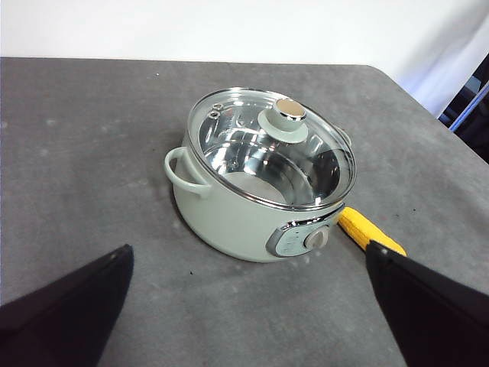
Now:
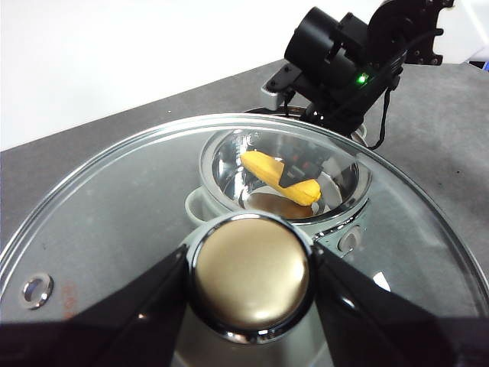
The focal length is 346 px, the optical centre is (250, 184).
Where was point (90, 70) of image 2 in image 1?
[88, 3]
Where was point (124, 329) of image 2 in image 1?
on the gripper
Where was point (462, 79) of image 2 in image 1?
[432, 133]
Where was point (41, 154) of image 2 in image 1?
[7, 72]
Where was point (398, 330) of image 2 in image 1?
on the gripper
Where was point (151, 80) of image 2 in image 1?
[148, 37]
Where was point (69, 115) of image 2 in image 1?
[50, 42]
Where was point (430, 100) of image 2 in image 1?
[402, 142]
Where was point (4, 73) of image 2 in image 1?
out of view
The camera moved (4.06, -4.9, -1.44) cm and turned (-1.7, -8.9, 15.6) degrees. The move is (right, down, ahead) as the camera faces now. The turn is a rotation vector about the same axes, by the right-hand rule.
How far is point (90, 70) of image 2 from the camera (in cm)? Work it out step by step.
Same point in image 1: (88, 3)
Lens distortion: small
Without the rotation = (88, 3) rotated by (1.7, 8.9, -15.6) degrees = (107, 43)
Parallax in y = 43 - 70 = -27 px
Pixels from centre = 43 - 184 = -141 px
Depth = (focal length * move down - pixels from centre * move ahead) / parallax = (346 * (-4.9) - (-141) * (-1.44)) / (-27) = (-1695.4 - 203.04) / (-27) = -1898.44 / (-27) = 70.3 cm
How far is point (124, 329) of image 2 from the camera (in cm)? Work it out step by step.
Same point in image 1: it moves with the camera, so can't triangulate
Depth: about 7.5 cm
